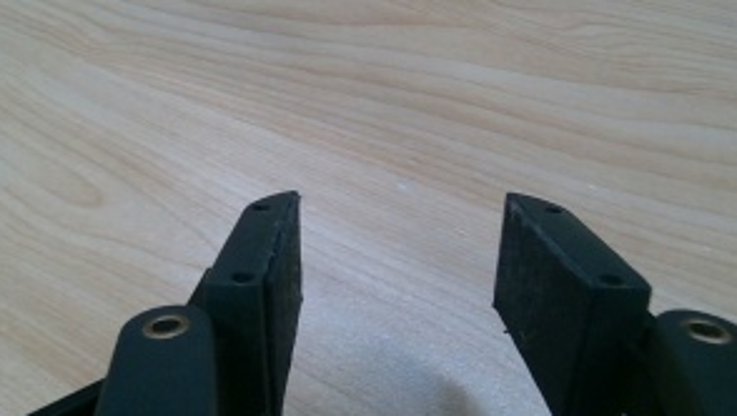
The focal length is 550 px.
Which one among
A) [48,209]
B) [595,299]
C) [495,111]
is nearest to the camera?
[595,299]

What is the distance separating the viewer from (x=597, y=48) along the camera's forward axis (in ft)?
0.668

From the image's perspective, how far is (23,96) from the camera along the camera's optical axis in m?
0.181

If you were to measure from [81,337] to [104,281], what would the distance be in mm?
15

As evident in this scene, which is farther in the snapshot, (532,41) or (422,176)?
(532,41)

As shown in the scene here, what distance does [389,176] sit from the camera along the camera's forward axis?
0.161 meters

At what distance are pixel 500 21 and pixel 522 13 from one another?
1.1 centimetres

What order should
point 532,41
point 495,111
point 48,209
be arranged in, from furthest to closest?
point 532,41 → point 495,111 → point 48,209

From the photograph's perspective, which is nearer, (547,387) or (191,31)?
(547,387)

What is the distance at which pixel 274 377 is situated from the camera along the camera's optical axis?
3.03 inches

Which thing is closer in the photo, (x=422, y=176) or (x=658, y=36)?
(x=422, y=176)

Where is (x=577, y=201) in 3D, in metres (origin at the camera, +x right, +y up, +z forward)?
(0.060, 0.002, 0.157)

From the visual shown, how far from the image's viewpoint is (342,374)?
12.2 cm

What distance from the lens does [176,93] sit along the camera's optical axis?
0.601 ft

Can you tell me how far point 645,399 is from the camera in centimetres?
6.9

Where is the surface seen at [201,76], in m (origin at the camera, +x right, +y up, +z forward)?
(-0.058, 0.046, 0.190)

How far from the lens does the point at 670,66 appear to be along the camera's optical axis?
0.198 metres

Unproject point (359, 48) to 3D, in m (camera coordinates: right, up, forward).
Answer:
(-0.003, 0.058, 0.201)

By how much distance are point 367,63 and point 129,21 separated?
9.7cm

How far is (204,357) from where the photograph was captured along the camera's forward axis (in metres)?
0.062

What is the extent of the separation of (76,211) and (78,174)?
0.015 m

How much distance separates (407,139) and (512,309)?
3.35 inches

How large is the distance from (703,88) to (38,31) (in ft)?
0.800
